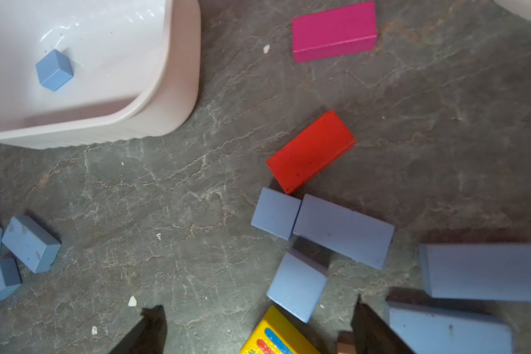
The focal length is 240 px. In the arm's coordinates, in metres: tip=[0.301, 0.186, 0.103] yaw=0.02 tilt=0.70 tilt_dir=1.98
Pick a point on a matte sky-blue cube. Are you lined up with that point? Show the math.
Matte sky-blue cube: pixel (300, 279)
Going straight down, the gripper lands at: (288, 286)
Gap right in the picture ≈ 0.008 m
Gap up in the picture ≈ 0.006 m
Picture right, in the arm's axes = (cos(yaw), sin(yaw)) = (cos(0.02), sin(0.02)) = (1.000, 0.020)
Picture up, in the arm's axes = (-sin(yaw), cos(yaw)) = (-0.020, 1.000)
Move = gap right × picture right + gap up × picture up = 0.008 × (1.000, 0.020) + 0.006 × (-0.020, 1.000) = (0.008, 0.006) m
New position = tip + move = (0.301, 0.186) + (0.008, 0.006) = (0.309, 0.192) m
Distance to move = √(0.008² + 0.006²) = 0.010 m
Lined up (within 0.02 m)? 0.010 < 0.02, so yes
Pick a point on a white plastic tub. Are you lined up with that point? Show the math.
White plastic tub: pixel (123, 22)
Going straight down, the gripper lands at: (288, 286)
Gap right in the picture ≈ -0.176 m
Gap up in the picture ≈ 0.236 m
Picture right, in the arm's axes = (cos(yaw), sin(yaw)) = (cos(0.02), sin(0.02)) = (1.000, 0.020)
Picture up, in the arm's axes = (-sin(yaw), cos(yaw)) = (-0.020, 1.000)
Move = gap right × picture right + gap up × picture up = -0.176 × (1.000, 0.020) + 0.236 × (-0.020, 1.000) = (-0.181, 0.232) m
New position = tip + move = (0.301, 0.186) + (-0.181, 0.232) = (0.120, 0.418) m
Distance to move = √((-0.181)² + 0.232²) = 0.294 m
Lined up (within 0.02 m)? 0.294 ≥ 0.02, so no
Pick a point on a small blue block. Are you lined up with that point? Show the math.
Small blue block: pixel (53, 67)
Going straight down, the gripper lands at: (288, 286)
Gap right in the picture ≈ -0.250 m
Gap up in the picture ≈ 0.191 m
Picture right, in the arm's axes = (cos(yaw), sin(yaw)) = (cos(0.02), sin(0.02)) = (1.000, 0.020)
Picture up, in the arm's axes = (-sin(yaw), cos(yaw)) = (-0.020, 1.000)
Move = gap right × picture right + gap up × picture up = -0.250 × (1.000, 0.020) + 0.191 × (-0.020, 1.000) = (-0.254, 0.186) m
New position = tip + move = (0.301, 0.186) + (-0.254, 0.186) = (0.047, 0.372) m
Distance to move = √((-0.254)² + 0.186²) = 0.315 m
Lined up (within 0.02 m)? 0.315 ≥ 0.02, so no
